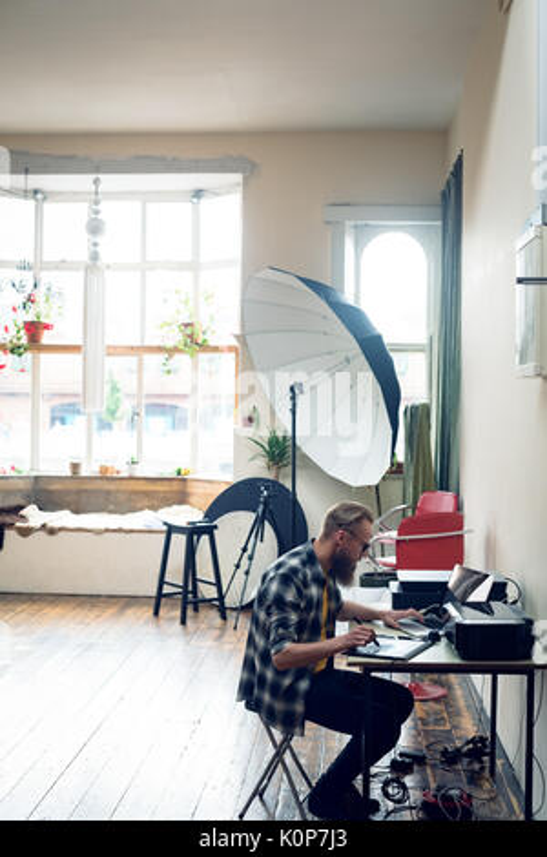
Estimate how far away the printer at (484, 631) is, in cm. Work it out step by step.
Endpoints: (445, 631), (533, 631)
Physical size ≈ 26.9 cm
Apparent size = 533 − 445 = 88 px
Focal length ≈ 960 px
Depth = focal length × physical size ÷ apparent size = 960 × 26.9 ÷ 88 = 293.5 cm
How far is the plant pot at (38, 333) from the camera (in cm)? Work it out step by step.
Endpoints: (23, 326), (53, 326)
Physical size ≈ 23.8 cm
Apparent size = 53 − 23 = 30 px
Depth = focal length × physical size ÷ apparent size = 960 × 23.8 ÷ 30 = 761.6 cm
